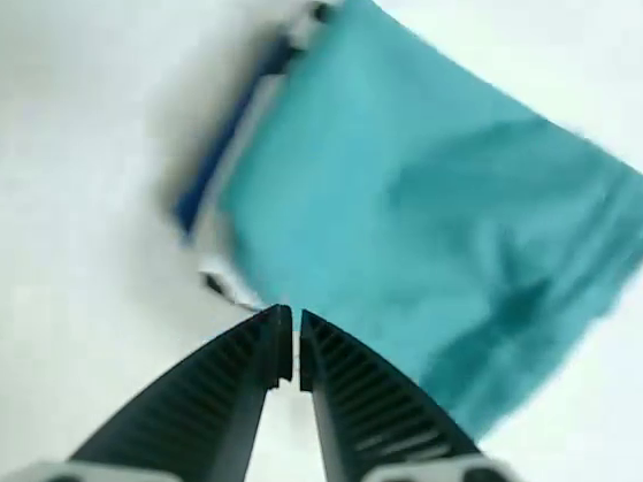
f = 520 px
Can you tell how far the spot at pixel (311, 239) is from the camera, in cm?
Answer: Approximately 22.3 centimeters
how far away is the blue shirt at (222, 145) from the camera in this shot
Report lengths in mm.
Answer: Approximately 263 millimeters
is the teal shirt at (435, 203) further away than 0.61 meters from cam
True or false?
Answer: False
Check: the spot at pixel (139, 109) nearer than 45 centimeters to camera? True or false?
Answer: True
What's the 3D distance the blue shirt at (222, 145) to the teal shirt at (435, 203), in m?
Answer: Approximately 0.109 meters
